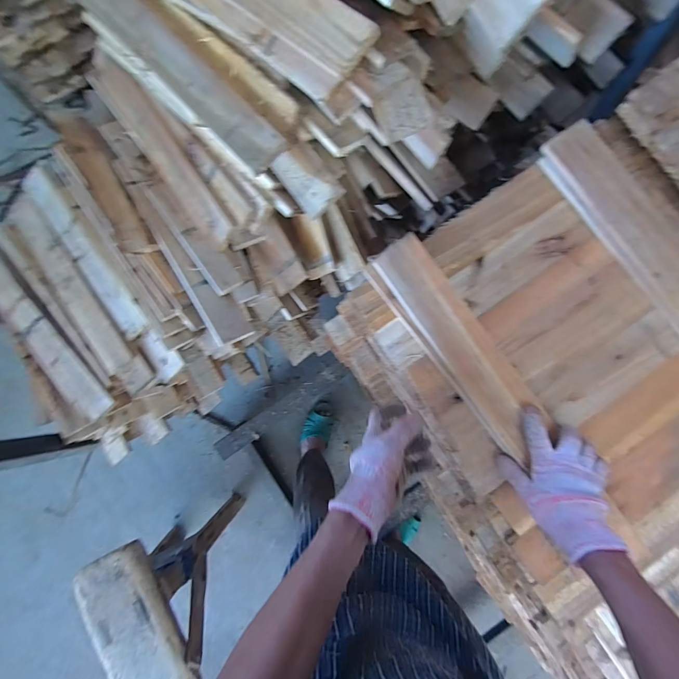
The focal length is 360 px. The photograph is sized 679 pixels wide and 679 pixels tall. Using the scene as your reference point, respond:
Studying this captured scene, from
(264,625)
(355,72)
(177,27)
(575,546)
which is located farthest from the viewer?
(177,27)

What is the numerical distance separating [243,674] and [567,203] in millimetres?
703

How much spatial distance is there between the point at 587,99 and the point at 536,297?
0.638m

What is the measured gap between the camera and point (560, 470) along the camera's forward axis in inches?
18.00

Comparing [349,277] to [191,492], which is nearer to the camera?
[349,277]

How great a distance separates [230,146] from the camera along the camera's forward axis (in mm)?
583

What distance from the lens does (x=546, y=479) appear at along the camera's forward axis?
0.461m

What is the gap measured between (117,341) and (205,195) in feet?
1.406

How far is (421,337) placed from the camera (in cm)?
52.2

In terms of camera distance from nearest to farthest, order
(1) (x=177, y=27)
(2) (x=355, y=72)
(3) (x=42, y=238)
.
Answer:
(2) (x=355, y=72)
(1) (x=177, y=27)
(3) (x=42, y=238)

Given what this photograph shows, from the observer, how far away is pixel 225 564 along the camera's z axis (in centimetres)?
114.6

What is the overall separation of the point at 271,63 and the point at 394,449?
580 mm

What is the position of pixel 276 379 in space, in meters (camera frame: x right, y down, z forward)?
(-0.220, 0.139, 1.240)

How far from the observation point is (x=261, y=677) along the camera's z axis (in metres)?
0.288

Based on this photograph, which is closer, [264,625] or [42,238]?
[264,625]

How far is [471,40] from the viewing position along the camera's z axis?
0.577 meters

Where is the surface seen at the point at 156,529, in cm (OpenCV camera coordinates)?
(-61.1, 63.3, 118.5)

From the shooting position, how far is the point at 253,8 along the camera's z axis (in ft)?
1.701

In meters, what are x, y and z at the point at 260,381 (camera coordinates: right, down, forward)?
(-0.273, 0.145, 1.233)

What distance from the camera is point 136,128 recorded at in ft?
2.485

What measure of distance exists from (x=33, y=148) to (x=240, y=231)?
4.619 ft

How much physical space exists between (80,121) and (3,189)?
0.850m

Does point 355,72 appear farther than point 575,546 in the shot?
Yes
